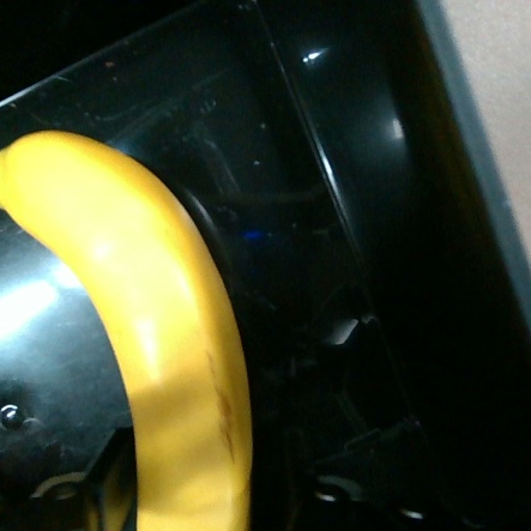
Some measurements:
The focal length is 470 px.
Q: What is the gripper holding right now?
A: I can't see the gripper clearly holding anything in this photo.
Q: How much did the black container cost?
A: The photo can't show what the container cost, so I can't tell.
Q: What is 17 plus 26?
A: 17 plus 26 is 43.
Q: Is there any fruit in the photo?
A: Yes, there is.
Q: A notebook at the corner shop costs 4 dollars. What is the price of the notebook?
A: The notebook costs 4 dollars.
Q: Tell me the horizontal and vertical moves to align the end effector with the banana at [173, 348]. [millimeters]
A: left: 6 mm, then up: 51 mm
